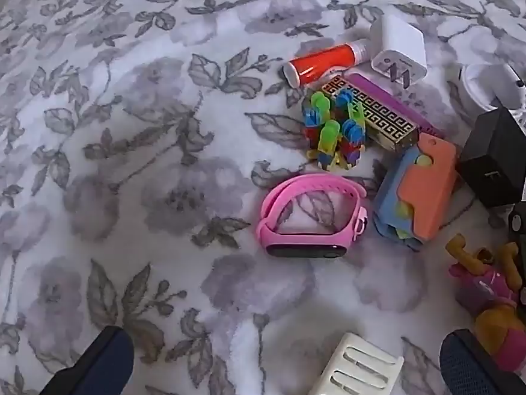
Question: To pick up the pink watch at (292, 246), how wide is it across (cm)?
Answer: ~6.1 cm

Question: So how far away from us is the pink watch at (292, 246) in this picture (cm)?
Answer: ~20.0 cm

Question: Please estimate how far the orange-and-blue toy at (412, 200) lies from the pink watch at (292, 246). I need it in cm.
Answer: ~7.3 cm

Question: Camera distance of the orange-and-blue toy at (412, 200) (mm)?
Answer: ~201 mm

